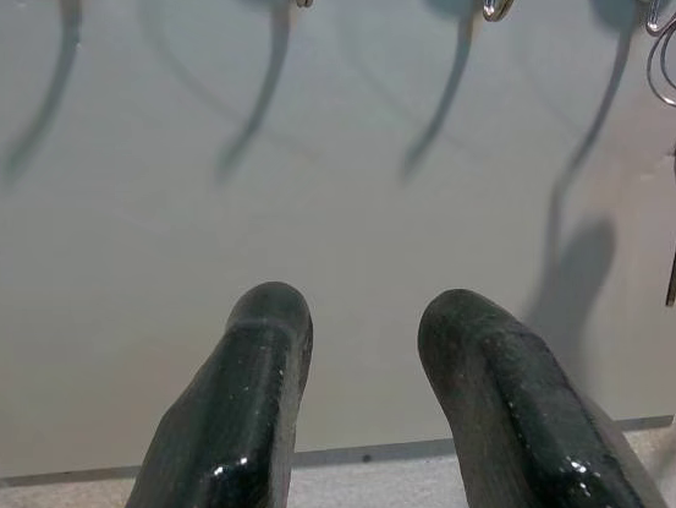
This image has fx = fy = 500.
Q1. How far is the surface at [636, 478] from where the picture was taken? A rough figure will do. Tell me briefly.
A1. Somewhere near 6 cm.

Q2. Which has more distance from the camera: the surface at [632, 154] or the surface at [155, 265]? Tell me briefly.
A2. The surface at [632, 154] is further away.

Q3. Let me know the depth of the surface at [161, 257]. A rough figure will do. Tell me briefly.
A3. The camera is 17 cm from the surface at [161, 257].

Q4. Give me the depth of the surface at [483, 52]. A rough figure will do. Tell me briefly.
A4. 18 cm from the camera.

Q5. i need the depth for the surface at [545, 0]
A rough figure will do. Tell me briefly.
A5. The surface at [545, 0] sits about 18 cm away.

